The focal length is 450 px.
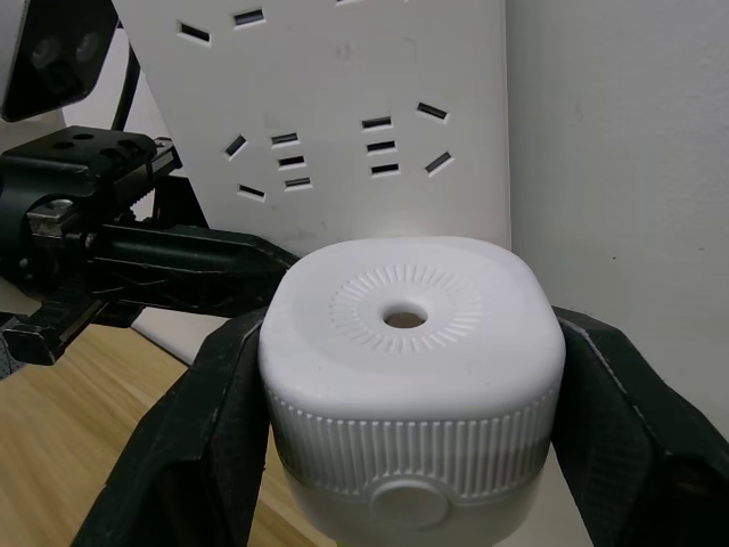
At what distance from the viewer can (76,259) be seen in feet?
0.408

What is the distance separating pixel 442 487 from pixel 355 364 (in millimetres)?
24

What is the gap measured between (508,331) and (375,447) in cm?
3.0

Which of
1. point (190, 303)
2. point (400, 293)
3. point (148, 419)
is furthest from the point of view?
point (190, 303)

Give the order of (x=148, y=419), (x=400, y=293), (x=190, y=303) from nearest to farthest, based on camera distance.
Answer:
(x=148, y=419), (x=400, y=293), (x=190, y=303)

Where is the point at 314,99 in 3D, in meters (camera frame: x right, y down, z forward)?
(-0.012, -0.040, 0.103)

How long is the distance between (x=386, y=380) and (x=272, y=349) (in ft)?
0.069

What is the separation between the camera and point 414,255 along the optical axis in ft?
0.332

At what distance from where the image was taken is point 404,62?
97mm

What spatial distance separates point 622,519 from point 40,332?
13.6 cm

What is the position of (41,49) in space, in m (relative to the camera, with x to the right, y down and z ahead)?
(-0.087, -0.059, 0.118)

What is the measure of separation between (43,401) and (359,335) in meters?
0.499

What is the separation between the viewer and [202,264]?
4.86 inches

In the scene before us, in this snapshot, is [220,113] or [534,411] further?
[220,113]

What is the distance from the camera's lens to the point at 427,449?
2.65 inches

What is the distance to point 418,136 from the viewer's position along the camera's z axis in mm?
106

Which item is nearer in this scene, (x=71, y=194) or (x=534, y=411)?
(x=534, y=411)

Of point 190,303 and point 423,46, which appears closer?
point 423,46

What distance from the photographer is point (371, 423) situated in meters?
0.067

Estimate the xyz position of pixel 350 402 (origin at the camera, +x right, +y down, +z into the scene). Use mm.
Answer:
(-2, 20, 67)

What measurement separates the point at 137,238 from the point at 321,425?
0.297 feet

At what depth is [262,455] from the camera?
81mm

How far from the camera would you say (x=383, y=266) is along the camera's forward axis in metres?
0.098
